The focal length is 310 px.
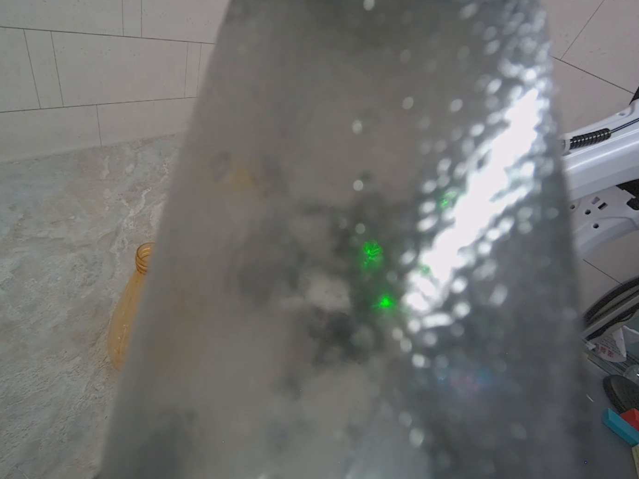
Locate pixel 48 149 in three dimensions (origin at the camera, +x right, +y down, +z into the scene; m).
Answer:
(-0.500, -0.157, 0.548)

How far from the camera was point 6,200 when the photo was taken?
442mm

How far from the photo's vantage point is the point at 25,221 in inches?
16.98

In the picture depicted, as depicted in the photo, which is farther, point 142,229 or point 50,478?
point 142,229

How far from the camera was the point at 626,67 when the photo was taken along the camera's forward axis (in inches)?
22.17

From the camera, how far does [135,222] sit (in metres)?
0.504

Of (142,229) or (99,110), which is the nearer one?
(142,229)

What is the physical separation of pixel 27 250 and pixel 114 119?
362 mm

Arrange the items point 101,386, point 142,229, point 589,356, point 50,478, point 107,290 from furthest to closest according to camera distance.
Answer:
point 589,356
point 142,229
point 107,290
point 101,386
point 50,478

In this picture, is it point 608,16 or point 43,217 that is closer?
point 43,217

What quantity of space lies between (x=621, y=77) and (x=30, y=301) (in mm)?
965

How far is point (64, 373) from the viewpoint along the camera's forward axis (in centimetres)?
32.8

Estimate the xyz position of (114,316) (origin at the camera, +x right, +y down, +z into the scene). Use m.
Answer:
(-0.258, 0.091, 0.379)

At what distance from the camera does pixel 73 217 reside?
46.5 cm

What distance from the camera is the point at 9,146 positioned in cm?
51.4

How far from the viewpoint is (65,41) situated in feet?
1.695

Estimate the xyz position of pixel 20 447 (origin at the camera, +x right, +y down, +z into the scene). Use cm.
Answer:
(-28.0, 18.2, 27.7)

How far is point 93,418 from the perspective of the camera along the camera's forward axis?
12.31 inches

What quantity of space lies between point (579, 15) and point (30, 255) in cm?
93.9

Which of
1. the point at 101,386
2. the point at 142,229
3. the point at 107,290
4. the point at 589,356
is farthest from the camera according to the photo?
the point at 589,356

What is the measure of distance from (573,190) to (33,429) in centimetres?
55.8

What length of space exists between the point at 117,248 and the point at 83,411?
220mm

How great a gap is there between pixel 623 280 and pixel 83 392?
0.925 metres
